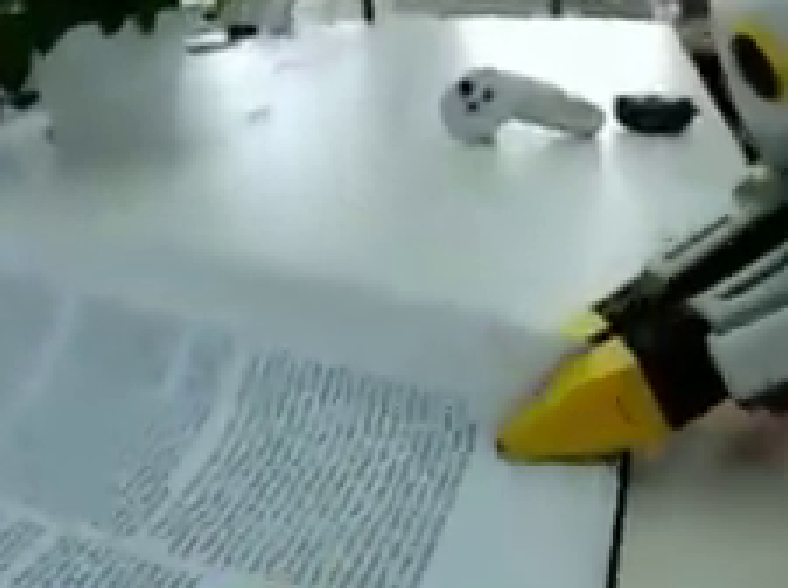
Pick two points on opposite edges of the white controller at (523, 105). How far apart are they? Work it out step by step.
Actual span ~ 12.3 cm
Edge pixels: (443, 105), (593, 105)
Apparent span = 593 - 443 = 150 px
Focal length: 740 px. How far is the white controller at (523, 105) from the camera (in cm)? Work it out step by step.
Depth = focal length * actual span / apparent span = 740 * 12.3 / 150 = 60.7 cm
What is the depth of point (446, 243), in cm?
39.7
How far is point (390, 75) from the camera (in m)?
0.95
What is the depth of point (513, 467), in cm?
20.7
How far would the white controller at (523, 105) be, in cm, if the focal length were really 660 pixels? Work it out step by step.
Depth = focal length * actual span / apparent span = 660 * 12.3 / 150 = 54.1 cm
